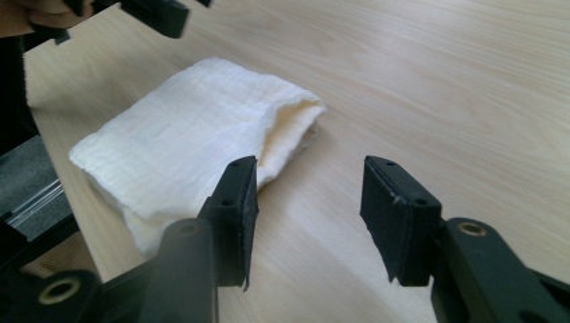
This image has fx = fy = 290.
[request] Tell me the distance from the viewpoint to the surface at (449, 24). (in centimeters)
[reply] 25.2 centimeters.
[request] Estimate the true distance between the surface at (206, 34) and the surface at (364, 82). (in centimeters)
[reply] 19.9 centimeters.
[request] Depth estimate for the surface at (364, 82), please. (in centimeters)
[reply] 23.1 centimeters.
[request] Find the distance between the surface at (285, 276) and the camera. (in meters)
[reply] 0.155 meters.
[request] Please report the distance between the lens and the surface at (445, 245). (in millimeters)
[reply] 66 millimeters.
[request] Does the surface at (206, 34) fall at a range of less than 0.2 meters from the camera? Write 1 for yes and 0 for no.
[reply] 0
